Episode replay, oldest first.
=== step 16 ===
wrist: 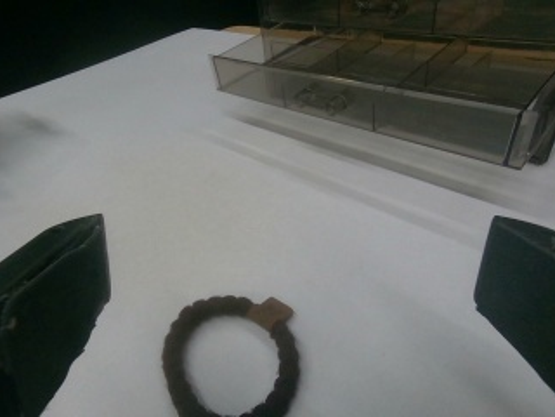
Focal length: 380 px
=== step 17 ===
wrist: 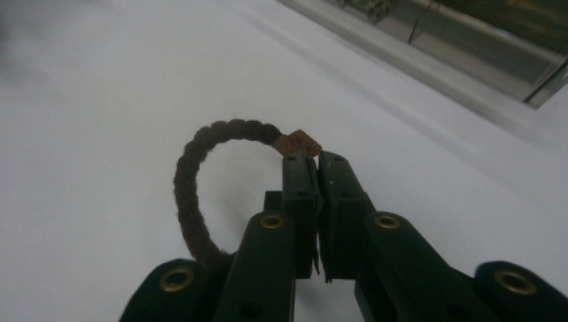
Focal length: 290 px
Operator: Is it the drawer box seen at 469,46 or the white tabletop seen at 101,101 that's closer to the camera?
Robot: the drawer box
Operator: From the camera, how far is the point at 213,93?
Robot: 0.212 m
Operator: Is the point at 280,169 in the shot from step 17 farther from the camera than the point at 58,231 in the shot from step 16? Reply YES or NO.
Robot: YES
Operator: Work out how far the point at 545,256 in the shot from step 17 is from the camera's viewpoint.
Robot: 0.149 m
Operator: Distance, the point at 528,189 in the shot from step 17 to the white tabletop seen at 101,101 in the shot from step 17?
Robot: 0.285 m
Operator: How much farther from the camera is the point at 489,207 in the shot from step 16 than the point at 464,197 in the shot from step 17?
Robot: 0.051 m
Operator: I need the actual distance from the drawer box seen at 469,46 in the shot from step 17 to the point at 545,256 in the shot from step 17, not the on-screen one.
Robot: 0.117 m
